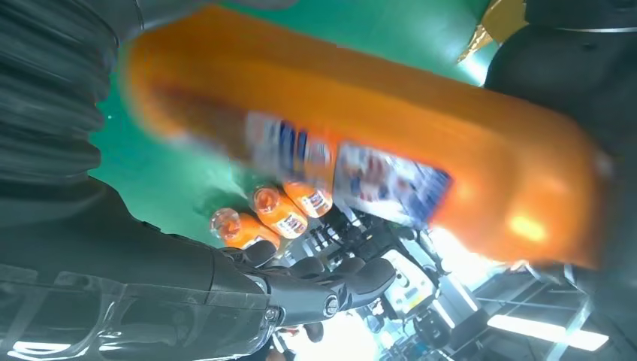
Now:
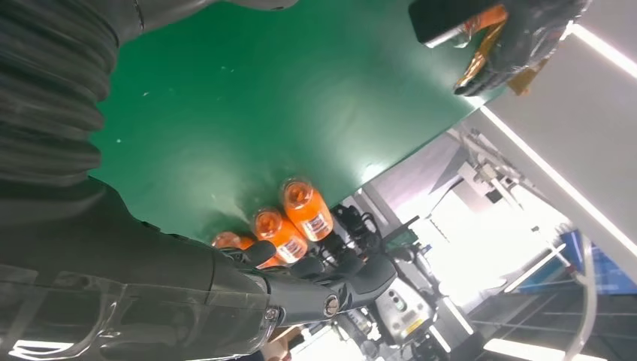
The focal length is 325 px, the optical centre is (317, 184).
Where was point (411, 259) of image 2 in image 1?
[414, 238]
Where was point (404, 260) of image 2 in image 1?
[407, 239]
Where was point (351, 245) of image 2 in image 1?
[356, 223]
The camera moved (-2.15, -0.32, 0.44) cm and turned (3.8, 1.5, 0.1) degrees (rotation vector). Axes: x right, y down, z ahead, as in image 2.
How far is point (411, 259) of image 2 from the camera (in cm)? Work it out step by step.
Same point in image 1: (414, 238)
Lens distortion: small
With the camera's turn undone = (414, 238) rotated by (-3.8, -1.5, -0.1) degrees = (406, 260)
Parallax in x = 406 - 411 = -5 px, too small to triangulate
Depth by eye ≈ 183.0 cm
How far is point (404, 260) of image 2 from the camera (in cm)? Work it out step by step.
Same point in image 1: (407, 239)
Lens distortion: small
With the camera's turn undone = (407, 239) rotated by (-3.8, -1.5, -0.1) degrees = (399, 261)
Parallax in x = 399 - 404 = -5 px, too small to triangulate
Depth by eye ≈ 182.3 cm
